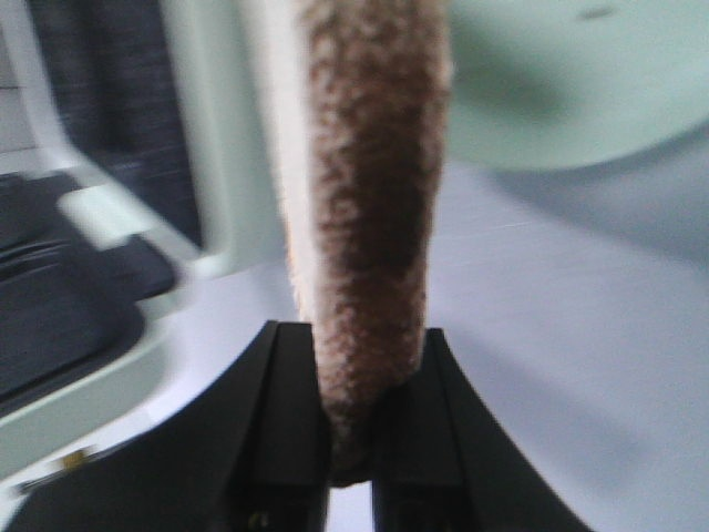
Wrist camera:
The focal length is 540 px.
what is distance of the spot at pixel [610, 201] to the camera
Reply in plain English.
The spot at pixel [610, 201] has a depth from the camera of 16.8 centimeters.
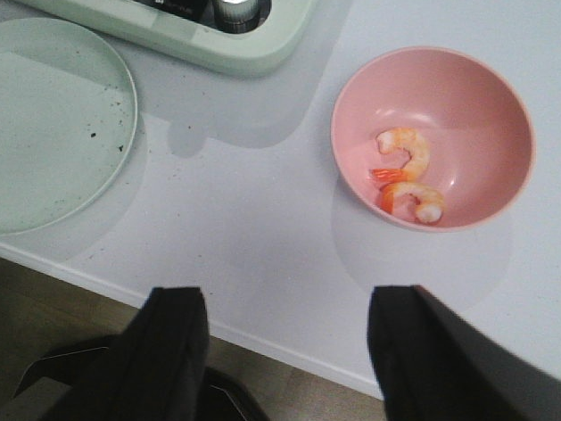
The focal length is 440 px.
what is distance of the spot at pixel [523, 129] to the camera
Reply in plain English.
The spot at pixel [523, 129] has a depth from the camera of 29.4 centimeters.
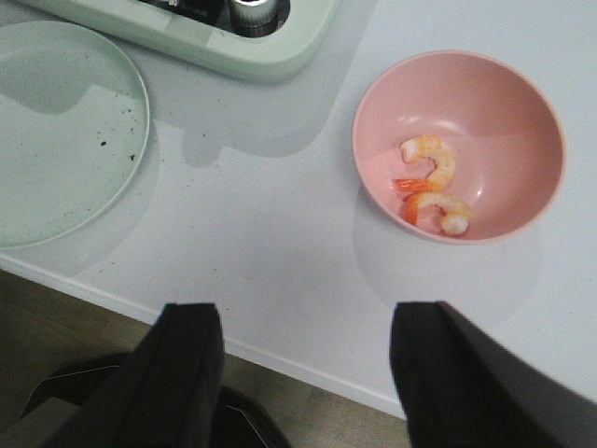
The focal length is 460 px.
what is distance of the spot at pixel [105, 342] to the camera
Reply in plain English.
The spot at pixel [105, 342] has a depth from the camera of 105.8 centimeters.
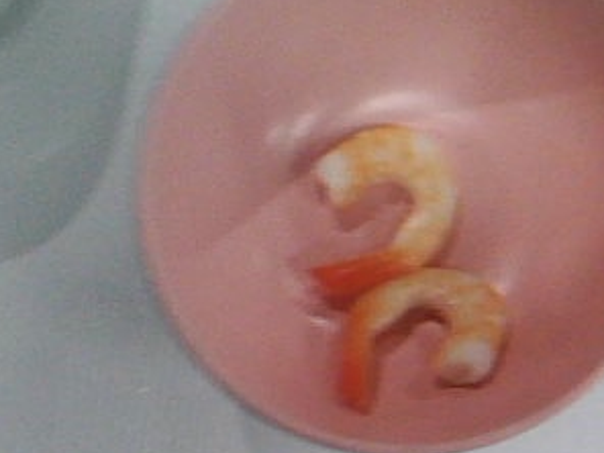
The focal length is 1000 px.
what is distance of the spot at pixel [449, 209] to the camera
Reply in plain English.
The spot at pixel [449, 209] has a depth from the camera of 29.3 centimeters.
